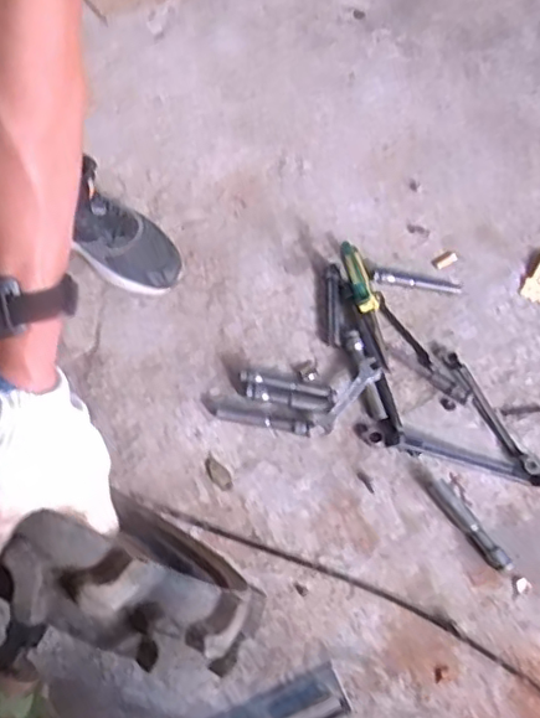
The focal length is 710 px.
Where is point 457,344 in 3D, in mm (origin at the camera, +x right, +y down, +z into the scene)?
(250, -18, 982)

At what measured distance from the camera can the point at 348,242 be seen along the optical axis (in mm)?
1026

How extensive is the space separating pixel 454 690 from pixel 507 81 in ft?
2.896

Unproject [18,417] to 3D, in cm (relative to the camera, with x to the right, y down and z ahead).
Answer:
(-16.0, 3.8, 43.9)

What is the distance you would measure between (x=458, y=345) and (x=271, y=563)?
0.387 metres

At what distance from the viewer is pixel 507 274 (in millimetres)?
1016

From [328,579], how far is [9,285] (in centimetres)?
58.5

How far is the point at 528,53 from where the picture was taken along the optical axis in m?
1.167

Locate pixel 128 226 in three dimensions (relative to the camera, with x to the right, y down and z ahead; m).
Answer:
(-0.199, -0.184, 0.987)

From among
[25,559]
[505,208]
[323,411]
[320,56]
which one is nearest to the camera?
[25,559]

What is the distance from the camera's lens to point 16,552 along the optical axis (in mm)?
454

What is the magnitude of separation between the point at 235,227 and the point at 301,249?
0.105 metres

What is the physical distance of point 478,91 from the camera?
1.138m

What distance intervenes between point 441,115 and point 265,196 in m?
0.306

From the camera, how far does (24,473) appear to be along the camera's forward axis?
1.455 ft

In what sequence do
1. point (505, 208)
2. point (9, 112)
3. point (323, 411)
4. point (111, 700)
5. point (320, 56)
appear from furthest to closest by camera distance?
1. point (320, 56)
2. point (505, 208)
3. point (323, 411)
4. point (111, 700)
5. point (9, 112)

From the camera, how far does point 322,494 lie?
2.945 ft

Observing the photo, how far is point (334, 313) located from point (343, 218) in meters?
0.156

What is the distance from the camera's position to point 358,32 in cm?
118.7

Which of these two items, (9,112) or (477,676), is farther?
(477,676)

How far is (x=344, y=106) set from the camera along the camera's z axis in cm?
113.0

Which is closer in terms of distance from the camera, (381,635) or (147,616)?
(147,616)
